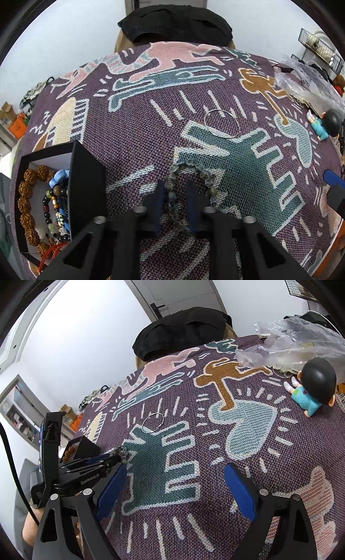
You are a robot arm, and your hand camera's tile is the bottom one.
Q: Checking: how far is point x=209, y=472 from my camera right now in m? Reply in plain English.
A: Around 0.153 metres.
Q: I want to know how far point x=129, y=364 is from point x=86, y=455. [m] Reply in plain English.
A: My estimate is 1.635 metres.
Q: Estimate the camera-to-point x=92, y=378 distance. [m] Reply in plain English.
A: 1.595 metres from the camera.
